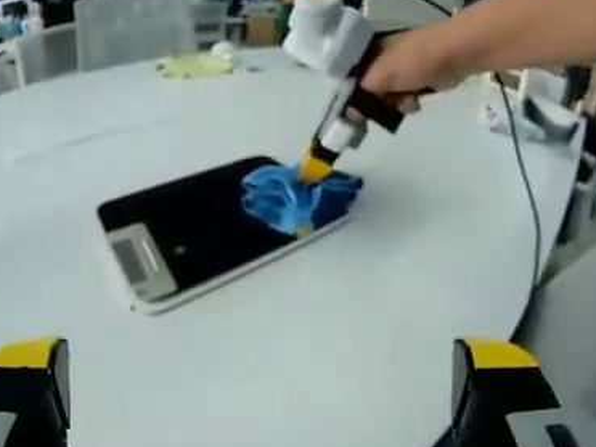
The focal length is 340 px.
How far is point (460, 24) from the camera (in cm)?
22.4
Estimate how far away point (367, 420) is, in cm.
16.9
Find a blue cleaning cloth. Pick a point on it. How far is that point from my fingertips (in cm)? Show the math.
Where the fingertips would meet: at (245, 324), depth ≈ 12.4 cm
Blue cleaning cloth: at (294, 208), depth ≈ 33.2 cm
Ahead = object depth - fingertip depth = 33.2 - 12.4 = 20.8 cm
Right of the fingertips ≈ 4.4 cm
Down from the fingertips ≈ -3.5 cm
Distance = √(ahead² + right² + down²) = √(20.8² + 4.4² + (-3.5)²) = 21.5 cm
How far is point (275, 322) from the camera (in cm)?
23.8
